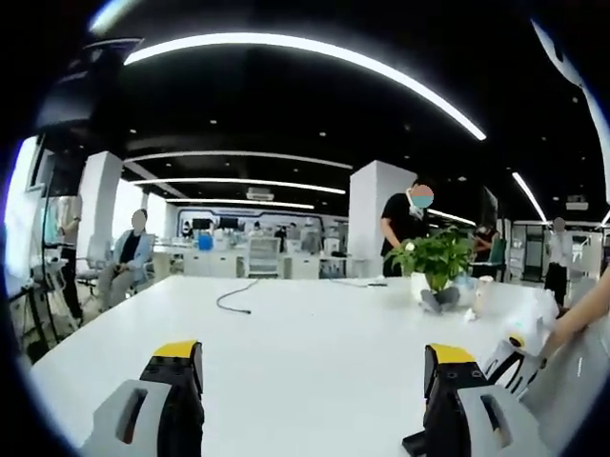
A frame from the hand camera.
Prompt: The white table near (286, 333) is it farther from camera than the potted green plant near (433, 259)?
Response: Nope

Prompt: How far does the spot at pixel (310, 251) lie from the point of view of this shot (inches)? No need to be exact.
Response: Somewhere near 139 in.

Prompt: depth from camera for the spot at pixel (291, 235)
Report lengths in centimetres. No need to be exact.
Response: I'd estimate 365 cm.

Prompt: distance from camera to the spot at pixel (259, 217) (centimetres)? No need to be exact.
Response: I'd say 521 cm.

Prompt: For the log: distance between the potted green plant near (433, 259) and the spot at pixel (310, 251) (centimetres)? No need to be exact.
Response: Roughly 290 cm in a straight line.

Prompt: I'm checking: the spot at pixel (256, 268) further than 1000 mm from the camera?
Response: Yep

